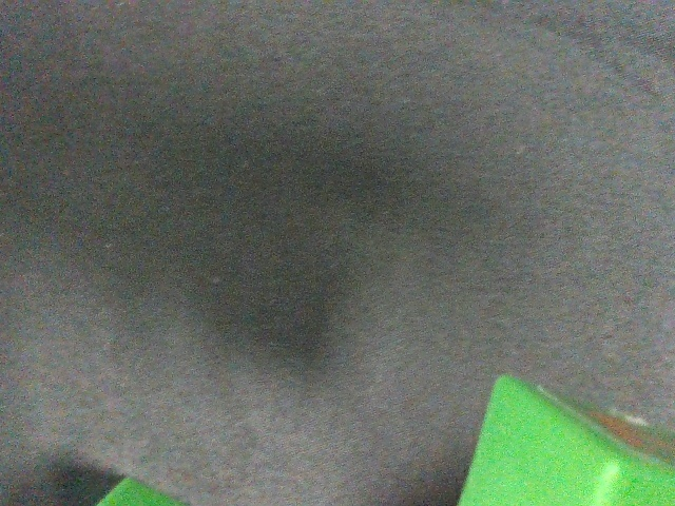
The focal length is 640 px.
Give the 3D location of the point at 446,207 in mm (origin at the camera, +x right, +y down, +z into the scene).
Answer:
(29, -13, 171)

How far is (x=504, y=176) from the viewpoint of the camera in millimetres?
170

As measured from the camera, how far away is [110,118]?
17.2cm

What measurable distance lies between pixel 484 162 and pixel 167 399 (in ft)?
0.346

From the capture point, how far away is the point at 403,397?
0.563 ft

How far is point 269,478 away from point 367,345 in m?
0.044

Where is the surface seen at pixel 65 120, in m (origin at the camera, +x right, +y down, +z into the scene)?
(-0.073, -0.036, 0.173)

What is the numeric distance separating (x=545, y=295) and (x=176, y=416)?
0.103 metres

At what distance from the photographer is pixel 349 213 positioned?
0.562 ft

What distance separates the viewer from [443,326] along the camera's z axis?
0.561 ft

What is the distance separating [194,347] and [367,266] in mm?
51

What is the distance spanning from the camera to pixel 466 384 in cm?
17.1

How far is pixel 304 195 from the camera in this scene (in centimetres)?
17.2

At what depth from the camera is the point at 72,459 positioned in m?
0.173

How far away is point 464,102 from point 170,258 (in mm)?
89

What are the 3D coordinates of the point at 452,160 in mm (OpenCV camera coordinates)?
(30, -25, 171)

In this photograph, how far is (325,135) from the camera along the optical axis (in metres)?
0.171
